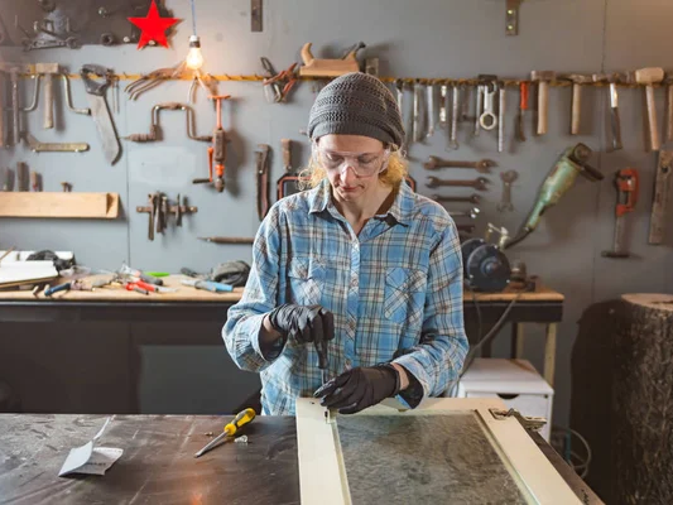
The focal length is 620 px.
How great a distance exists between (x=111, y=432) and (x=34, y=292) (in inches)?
66.6

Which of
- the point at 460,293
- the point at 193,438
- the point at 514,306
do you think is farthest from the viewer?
the point at 514,306

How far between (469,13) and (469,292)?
1456 mm

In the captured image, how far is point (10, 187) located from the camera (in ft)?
10.6

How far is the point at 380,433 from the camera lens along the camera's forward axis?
129 cm

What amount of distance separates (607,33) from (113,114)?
2604 millimetres

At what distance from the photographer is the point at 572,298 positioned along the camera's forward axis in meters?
3.38

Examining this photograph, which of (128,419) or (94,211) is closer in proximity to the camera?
(128,419)

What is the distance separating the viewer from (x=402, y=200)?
158 cm

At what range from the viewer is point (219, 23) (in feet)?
10.4

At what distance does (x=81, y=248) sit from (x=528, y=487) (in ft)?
9.28

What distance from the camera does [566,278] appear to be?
3.36 metres

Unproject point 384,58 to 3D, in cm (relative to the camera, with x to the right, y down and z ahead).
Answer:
(25, -100, 320)

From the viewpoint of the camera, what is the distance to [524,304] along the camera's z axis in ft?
9.46

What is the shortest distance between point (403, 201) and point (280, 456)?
69 centimetres

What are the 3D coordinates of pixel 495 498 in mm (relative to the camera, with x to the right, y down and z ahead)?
(275, 424, 1072)

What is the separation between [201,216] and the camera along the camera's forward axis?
329 cm

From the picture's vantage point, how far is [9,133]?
3198 millimetres

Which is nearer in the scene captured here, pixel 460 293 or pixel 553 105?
pixel 460 293

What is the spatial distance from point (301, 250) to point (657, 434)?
2.03m

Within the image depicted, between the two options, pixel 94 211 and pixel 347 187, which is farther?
pixel 94 211

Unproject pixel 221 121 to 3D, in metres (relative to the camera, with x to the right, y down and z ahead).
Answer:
(-0.60, -0.69, 3.22)

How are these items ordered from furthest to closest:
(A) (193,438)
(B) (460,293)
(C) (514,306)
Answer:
1. (C) (514,306)
2. (B) (460,293)
3. (A) (193,438)
